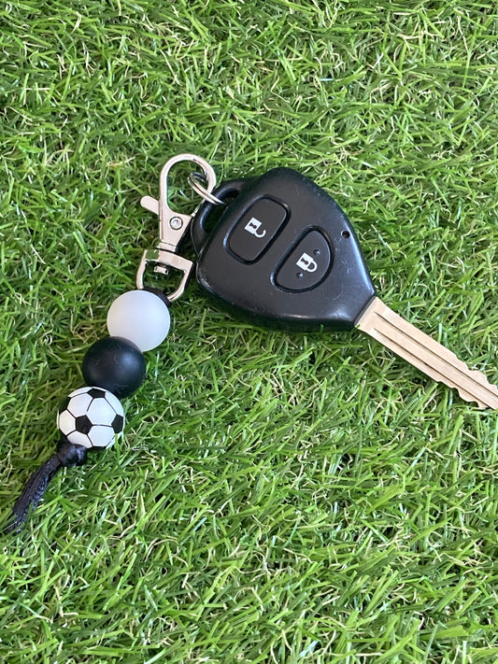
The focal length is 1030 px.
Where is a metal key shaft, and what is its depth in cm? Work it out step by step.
Pixel: (427, 353)
Opposite edges: (365, 310), (496, 403)
Size in pixels = √((496 − 365)² + (403 − 310)²) = 161 px
True size ≈ 4.0 cm
Depth = focal length × true size / size in pixels = 1030 × 4.0 / 161 = 25.6 cm
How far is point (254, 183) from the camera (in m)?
0.255
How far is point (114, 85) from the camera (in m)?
0.263
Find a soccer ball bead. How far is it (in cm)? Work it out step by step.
Pixel: (91, 417)
Opposite edges: (57, 416), (123, 420)
Size in pixels = √((123 − 57)² + (420 − 416)²) = 66 px
True size ≈ 1.5 cm
Depth = focal length × true size / size in pixels = 1030 × 1.5 / 66 = 23.4 cm
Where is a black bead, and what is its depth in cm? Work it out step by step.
Pixel: (114, 366)
Opposite edges: (86, 354), (144, 377)
Size in pixels = √((144 − 86)² + (377 − 354)²) = 62 px
True size ≈ 1.5 cm
Depth = focal length × true size / size in pixels = 1030 × 1.5 / 62 = 24.9 cm
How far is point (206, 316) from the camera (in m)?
0.259
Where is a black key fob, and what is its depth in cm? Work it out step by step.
Pixel: (282, 254)
Opposite edges: (204, 204), (364, 306)
Size in pixels = √((364 − 204)² + (306 − 204)²) = 190 px
True size ≈ 4.7 cm
Depth = focal length × true size / size in pixels = 1030 × 4.7 / 190 = 25.5 cm
